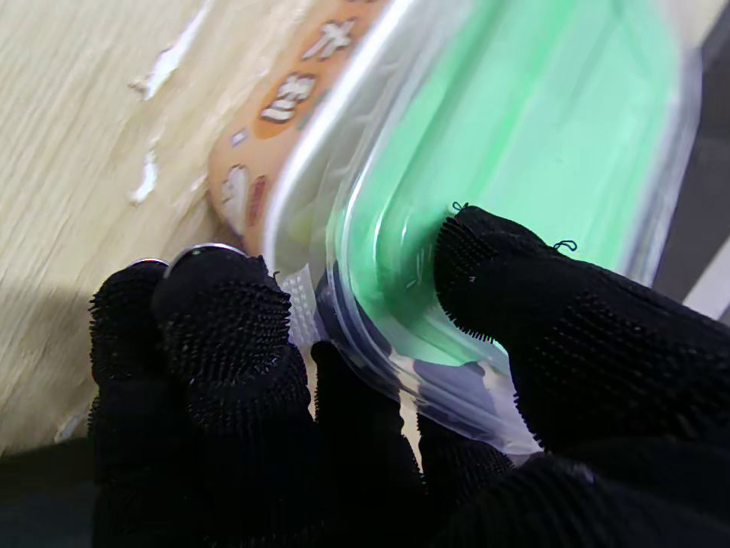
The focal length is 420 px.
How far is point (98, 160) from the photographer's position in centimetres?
12.3

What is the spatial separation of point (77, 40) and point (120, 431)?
96 millimetres

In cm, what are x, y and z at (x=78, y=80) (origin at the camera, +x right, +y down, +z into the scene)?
(-7.3, -5.0, 11.2)

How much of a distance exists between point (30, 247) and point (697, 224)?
42.7 cm

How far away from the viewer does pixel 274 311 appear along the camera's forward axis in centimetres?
7.5

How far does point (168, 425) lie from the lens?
8.1 cm

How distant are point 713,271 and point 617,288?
34.2cm

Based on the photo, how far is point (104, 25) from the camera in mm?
111

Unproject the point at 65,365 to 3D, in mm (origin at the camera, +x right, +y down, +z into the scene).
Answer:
(-98, 30, 143)

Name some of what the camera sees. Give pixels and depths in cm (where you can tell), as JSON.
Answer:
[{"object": "green lid", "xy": [532, 113]}, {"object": "printed container wall", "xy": [265, 153], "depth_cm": 11.3}]

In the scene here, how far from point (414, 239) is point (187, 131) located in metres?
0.08

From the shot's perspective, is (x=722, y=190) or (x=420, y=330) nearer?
(x=420, y=330)

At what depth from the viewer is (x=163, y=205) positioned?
139 mm

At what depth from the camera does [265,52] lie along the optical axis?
0.14 m

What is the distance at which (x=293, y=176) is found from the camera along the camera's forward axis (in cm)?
10.2

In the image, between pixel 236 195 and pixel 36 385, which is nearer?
pixel 236 195

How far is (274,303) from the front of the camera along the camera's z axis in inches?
2.96

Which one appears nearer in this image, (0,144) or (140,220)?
(0,144)
